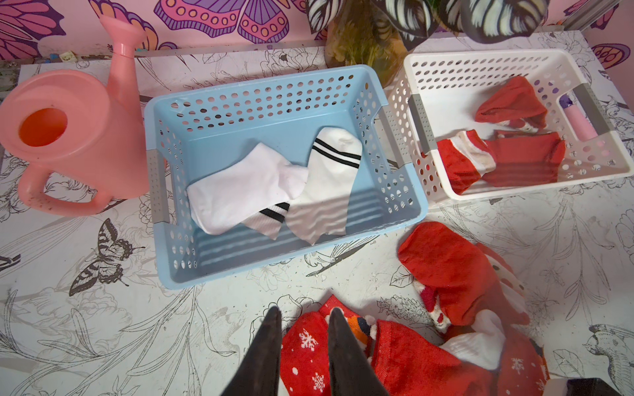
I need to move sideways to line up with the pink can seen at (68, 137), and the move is 9 in left.
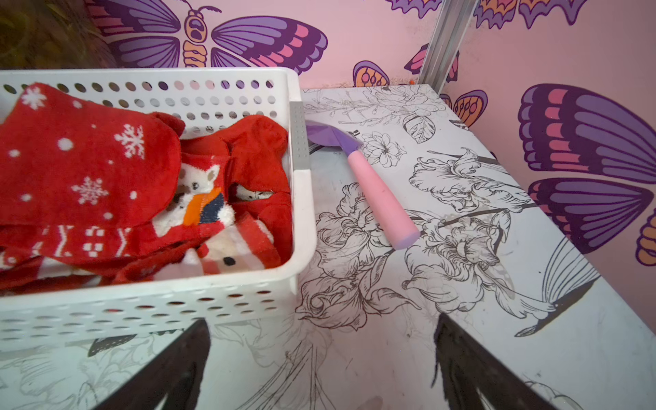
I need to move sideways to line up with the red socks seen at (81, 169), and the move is 6 in left.
